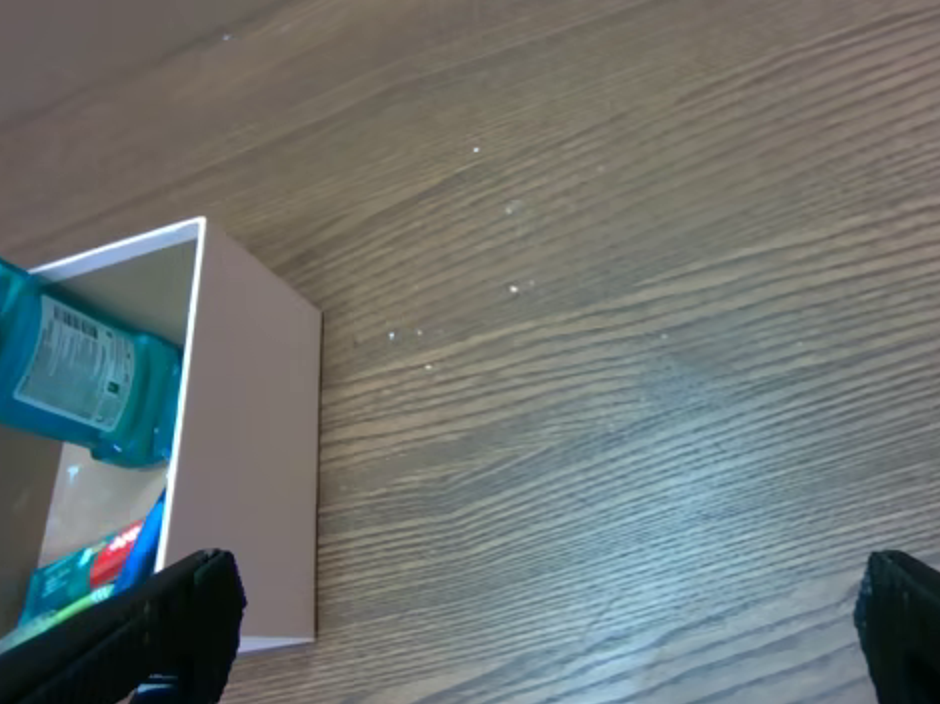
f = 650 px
Relative to the gripper, the Listerine bottle is on the left.
The remaining forward travel before the fingers are even with the Listerine bottle is 198 mm.
To line the gripper up with the box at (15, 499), it needs to move 304 mm left.
Moving straight along its axis, the tool tip reaches the level of the box after 226 mm.
